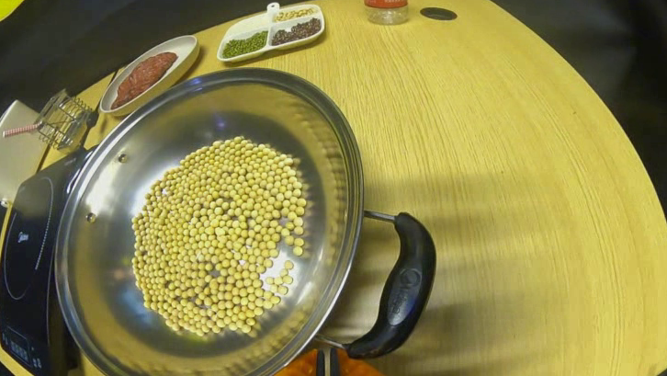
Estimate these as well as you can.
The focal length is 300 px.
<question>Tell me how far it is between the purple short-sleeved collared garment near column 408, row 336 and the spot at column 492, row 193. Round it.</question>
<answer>The camera can't see the purple short-sleeved collared garment from here.</answer>
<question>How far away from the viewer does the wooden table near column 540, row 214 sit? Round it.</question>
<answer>0.20 metres</answer>
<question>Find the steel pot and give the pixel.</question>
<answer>column 209, row 233</answer>
